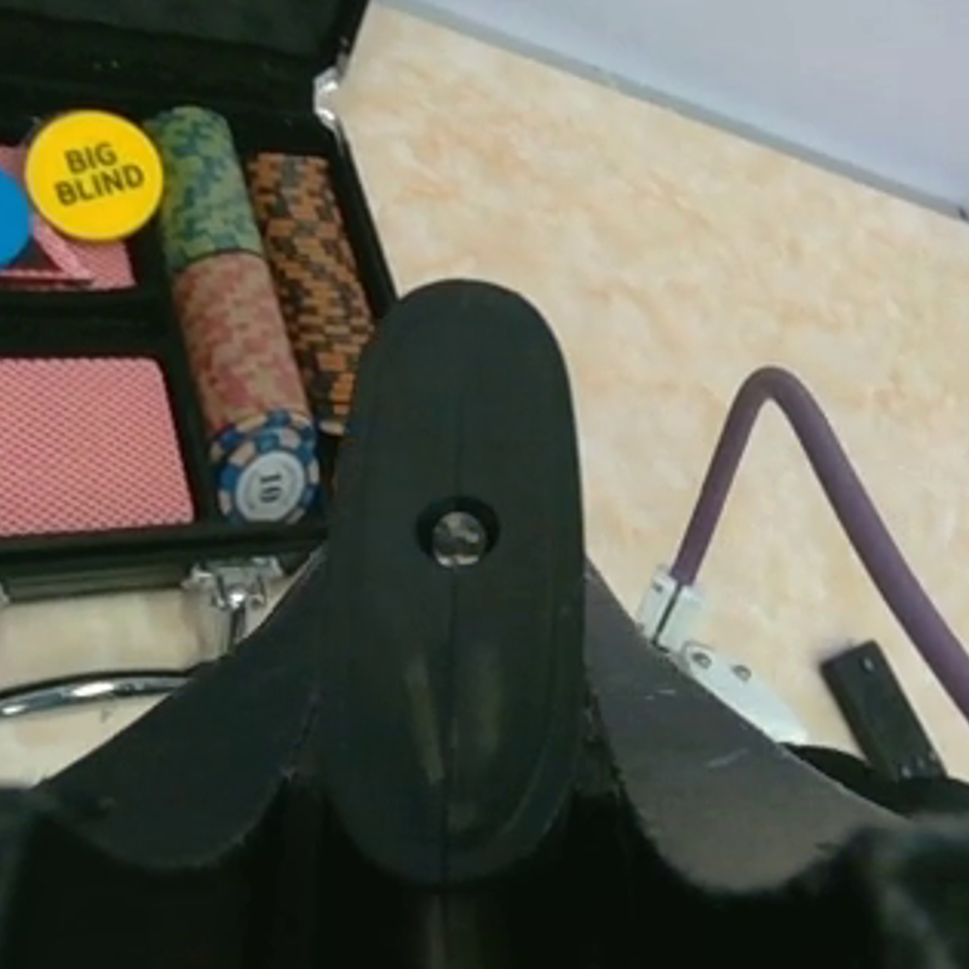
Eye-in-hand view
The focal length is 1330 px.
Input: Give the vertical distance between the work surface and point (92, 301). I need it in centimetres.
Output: 2.0
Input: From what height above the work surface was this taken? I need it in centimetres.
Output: 41.7
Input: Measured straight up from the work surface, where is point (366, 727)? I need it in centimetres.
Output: 35.1
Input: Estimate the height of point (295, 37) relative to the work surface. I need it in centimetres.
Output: 5.3
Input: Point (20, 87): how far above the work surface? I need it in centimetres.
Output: 3.2
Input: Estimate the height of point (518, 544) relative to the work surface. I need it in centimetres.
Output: 35.9
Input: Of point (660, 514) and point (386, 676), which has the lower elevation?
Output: point (660, 514)
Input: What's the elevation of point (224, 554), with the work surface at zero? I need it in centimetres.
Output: 3.6
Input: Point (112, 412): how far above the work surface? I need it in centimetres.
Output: 2.2
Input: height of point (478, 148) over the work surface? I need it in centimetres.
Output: 0.0
